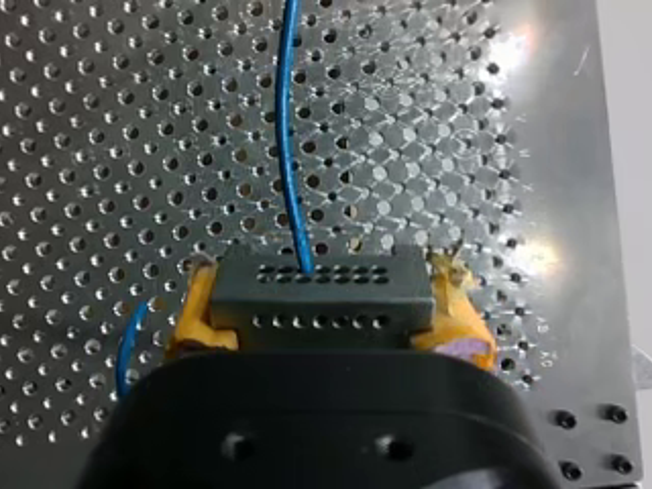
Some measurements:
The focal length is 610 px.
Quick one: depth of pixel [94, 349] in cm? Answer in JSON. Answer: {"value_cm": 35.9}
What's the camera's distance to pixel [58, 125] in cm? Answer in JSON. Answer: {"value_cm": 35.2}
Give the 3D distance separating pixel [237, 23] and pixel [58, 125]. Give it in cm. Answer in JSON. Answer: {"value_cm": 11.9}
Compute the depth of pixel [109, 216] in camera coordinates. Give it in cm. Answer in JSON. Answer: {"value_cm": 35.4}
Looking at this photo, what's the depth of pixel [604, 251] in cm? Answer in JSON. Answer: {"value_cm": 35.5}
